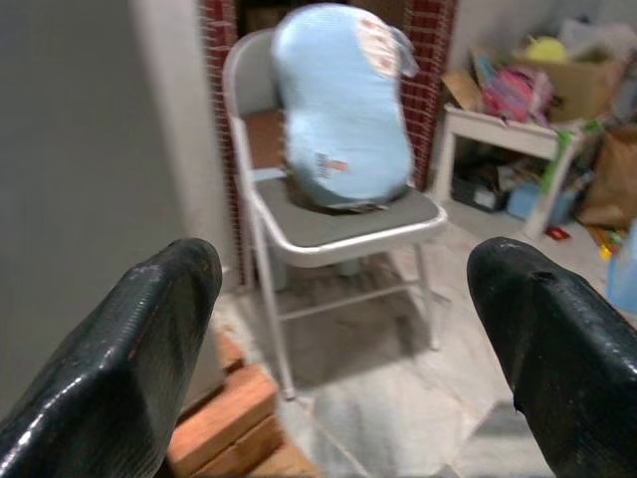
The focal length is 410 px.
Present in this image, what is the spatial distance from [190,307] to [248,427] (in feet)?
2.615

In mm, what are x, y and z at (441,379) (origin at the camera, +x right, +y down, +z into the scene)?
(311, 360, 1033)

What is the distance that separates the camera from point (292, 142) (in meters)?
0.886

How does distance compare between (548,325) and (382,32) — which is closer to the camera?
(548,325)

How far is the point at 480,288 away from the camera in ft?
0.317

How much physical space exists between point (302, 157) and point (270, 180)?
0.185m

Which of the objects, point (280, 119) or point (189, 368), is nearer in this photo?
point (189, 368)

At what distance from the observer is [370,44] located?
3.106 ft

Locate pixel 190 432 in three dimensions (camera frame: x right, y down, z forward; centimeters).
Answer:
(-23.4, 35.0, 73.0)

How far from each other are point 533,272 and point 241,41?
3.121 ft

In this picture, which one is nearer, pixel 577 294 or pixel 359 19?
pixel 577 294

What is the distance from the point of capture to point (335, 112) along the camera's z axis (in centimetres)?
90.1

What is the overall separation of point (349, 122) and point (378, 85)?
0.127m

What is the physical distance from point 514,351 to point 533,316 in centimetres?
1.1

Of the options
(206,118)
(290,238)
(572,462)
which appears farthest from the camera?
(206,118)

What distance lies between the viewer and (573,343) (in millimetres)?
64

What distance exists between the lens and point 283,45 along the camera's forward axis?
87.4 cm

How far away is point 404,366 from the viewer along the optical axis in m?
1.067

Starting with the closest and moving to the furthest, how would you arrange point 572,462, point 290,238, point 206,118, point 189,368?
1. point 572,462
2. point 189,368
3. point 290,238
4. point 206,118

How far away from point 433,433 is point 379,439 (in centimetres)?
12.4

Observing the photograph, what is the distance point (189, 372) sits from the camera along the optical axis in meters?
0.087

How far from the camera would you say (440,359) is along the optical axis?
3.561ft

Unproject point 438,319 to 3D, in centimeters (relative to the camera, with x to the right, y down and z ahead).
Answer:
(35.6, 24.0, 121.4)
